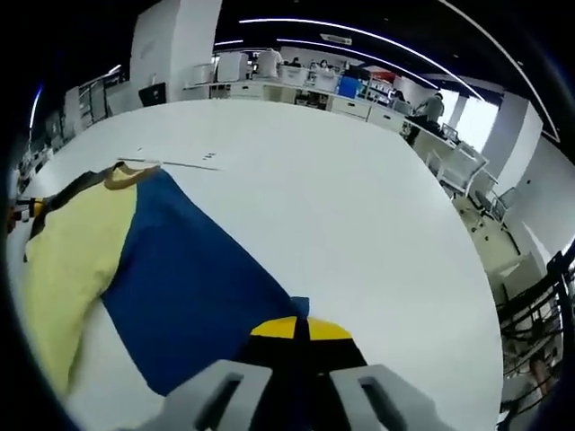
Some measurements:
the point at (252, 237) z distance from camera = 17cm
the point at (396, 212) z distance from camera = 24cm
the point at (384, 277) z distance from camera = 16cm
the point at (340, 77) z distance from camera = 153cm
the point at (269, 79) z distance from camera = 184cm
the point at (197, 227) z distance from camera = 16cm
